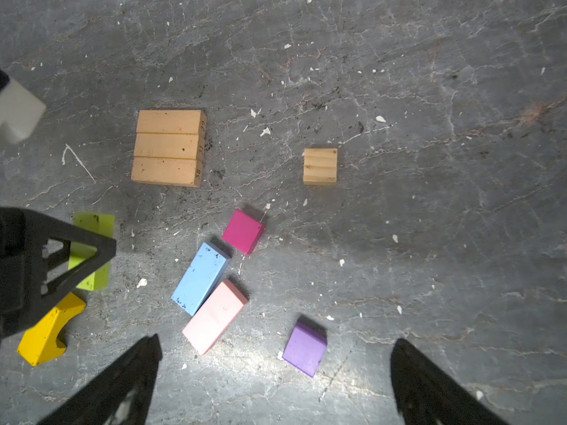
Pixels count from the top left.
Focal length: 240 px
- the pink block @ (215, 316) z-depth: 21.5 centimetres.
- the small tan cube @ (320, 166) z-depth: 21.7 centimetres.
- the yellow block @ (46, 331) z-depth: 22.6 centimetres.
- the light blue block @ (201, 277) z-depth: 22.2 centimetres.
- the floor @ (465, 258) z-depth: 20.4 centimetres.
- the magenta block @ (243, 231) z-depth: 22.0 centimetres.
